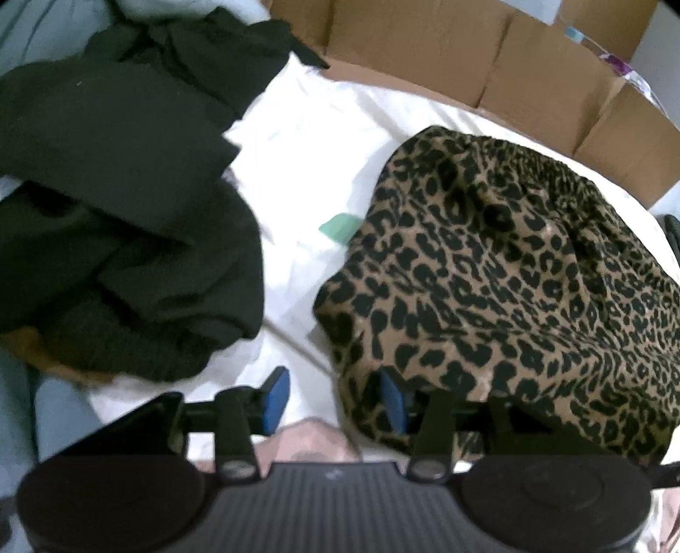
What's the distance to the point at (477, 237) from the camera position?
approximately 27.9 cm
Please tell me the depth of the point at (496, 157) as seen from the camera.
approximately 32.3 cm
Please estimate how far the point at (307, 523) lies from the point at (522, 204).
approximately 34.8 cm
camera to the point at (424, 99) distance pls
approximately 42.3 cm
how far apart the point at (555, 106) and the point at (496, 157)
approximately 28.6 cm
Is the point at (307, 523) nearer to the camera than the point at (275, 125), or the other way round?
the point at (307, 523)
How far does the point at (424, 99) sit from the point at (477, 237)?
approximately 26.8 cm
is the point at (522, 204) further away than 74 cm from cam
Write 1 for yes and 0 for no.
0
